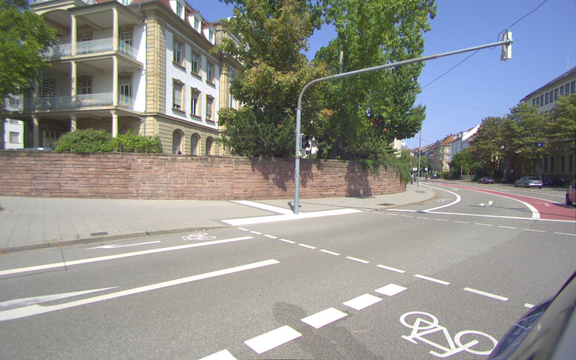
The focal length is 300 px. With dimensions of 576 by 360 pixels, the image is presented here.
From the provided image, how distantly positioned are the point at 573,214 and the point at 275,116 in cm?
1397

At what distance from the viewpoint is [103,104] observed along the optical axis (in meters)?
24.5

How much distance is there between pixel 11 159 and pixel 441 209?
68.3 feet

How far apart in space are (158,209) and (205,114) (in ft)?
80.6

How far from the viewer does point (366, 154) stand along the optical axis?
24.1m

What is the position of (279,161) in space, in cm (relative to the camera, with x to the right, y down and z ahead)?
(-25, -83, 1695)

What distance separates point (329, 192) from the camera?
18.9m

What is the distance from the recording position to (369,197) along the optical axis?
19547mm

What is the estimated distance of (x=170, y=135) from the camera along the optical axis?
2835 cm

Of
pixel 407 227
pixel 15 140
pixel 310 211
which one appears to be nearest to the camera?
pixel 407 227

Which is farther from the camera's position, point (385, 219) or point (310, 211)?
point (310, 211)

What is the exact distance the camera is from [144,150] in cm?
1547

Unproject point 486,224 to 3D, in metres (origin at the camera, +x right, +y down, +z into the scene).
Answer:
(6.58, 1.52, 9.70)

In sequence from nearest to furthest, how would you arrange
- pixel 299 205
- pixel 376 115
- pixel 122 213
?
pixel 122 213 → pixel 299 205 → pixel 376 115

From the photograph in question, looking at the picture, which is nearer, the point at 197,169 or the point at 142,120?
the point at 197,169

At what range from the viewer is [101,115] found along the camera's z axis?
27607 millimetres

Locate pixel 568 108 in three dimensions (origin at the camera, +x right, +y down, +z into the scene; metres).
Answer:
(40.61, -9.41, 42.49)

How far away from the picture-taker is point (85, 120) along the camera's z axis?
28664 millimetres

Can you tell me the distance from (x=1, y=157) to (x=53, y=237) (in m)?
11.7

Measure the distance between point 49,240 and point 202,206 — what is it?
6.70 m

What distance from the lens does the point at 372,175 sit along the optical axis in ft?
70.9

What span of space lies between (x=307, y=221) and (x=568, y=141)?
166ft
